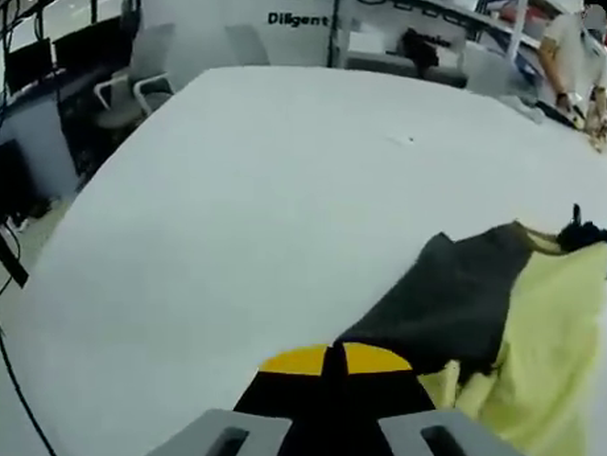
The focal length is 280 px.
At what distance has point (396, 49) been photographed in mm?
1921

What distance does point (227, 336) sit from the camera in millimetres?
177

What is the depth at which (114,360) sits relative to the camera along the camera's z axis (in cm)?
15.0

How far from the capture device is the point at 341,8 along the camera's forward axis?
1817 mm

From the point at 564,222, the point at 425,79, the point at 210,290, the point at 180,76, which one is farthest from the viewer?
the point at 180,76

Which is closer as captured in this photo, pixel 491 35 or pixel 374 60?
pixel 374 60

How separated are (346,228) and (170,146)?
0.973 ft

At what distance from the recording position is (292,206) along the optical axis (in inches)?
11.07

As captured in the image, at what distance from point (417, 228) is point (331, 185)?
0.347 ft

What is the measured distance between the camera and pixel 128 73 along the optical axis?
1413mm

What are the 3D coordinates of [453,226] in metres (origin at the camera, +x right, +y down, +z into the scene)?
(0.158, -0.001, 0.268)

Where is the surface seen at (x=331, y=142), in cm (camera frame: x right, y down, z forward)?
(4.0, -12.6, 39.8)

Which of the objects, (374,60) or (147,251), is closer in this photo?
(147,251)

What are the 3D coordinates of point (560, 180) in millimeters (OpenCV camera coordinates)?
(523, -95, 388)

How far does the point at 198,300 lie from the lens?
0.196 m

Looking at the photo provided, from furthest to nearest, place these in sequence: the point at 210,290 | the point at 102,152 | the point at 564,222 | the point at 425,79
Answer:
the point at 425,79 > the point at 102,152 > the point at 564,222 > the point at 210,290

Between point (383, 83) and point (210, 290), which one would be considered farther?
point (383, 83)

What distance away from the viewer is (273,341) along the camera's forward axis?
0.176 m

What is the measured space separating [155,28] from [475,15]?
237.1cm

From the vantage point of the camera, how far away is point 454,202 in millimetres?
300

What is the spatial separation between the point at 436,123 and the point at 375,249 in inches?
16.45

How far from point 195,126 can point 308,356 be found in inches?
17.36

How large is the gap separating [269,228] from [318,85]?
54.9 cm
